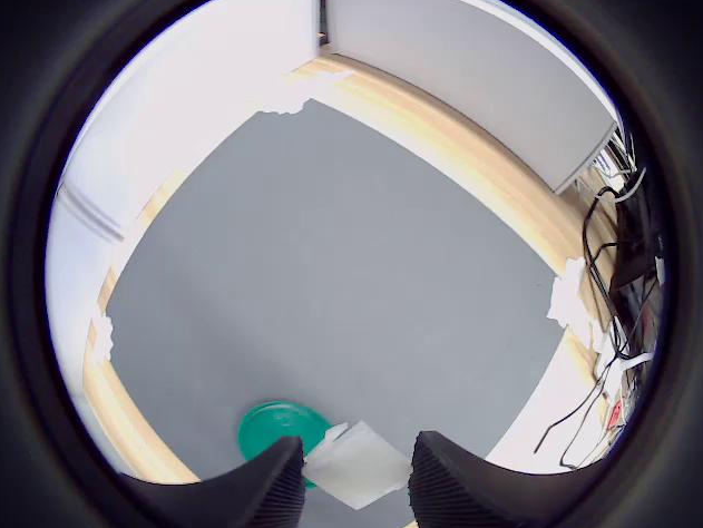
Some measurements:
the green lid @ <279, 426> depth estimate:
8.0 in
more remote of point <368, 68> and point <378, 313>:
point <368, 68>
sensor-to-point <492, 486> distance:
1.4 in
